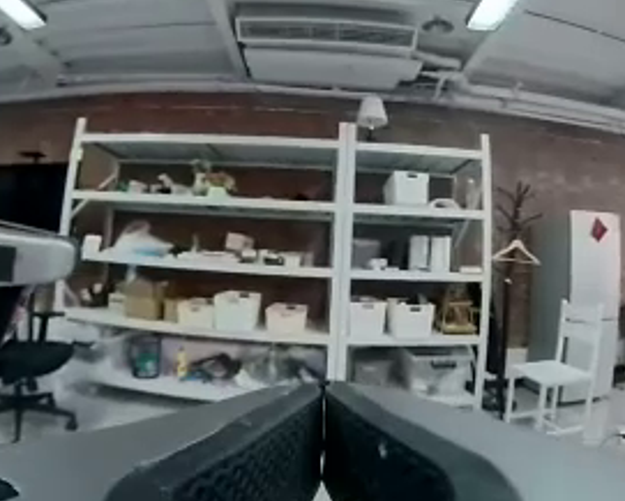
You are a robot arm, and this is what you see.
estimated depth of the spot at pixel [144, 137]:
2.19 metres
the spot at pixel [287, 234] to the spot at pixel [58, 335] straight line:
1.96 metres
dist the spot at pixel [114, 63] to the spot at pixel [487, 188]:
3.46 metres
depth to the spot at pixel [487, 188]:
2.17 metres
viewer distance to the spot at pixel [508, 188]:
2.80 metres
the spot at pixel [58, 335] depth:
2.35 metres
